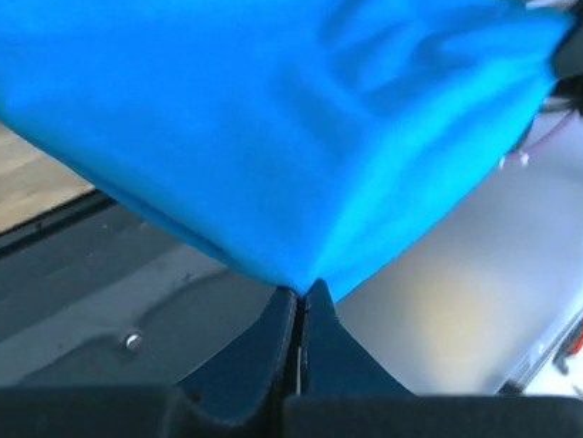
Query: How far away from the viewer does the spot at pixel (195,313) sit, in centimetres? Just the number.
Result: 33.2
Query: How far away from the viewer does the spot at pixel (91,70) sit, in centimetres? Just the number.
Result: 19.5
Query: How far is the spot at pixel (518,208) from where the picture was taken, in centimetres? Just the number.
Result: 60.8
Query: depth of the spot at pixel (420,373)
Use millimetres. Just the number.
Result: 565
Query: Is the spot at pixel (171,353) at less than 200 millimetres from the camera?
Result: no
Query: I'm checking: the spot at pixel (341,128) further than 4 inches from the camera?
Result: yes
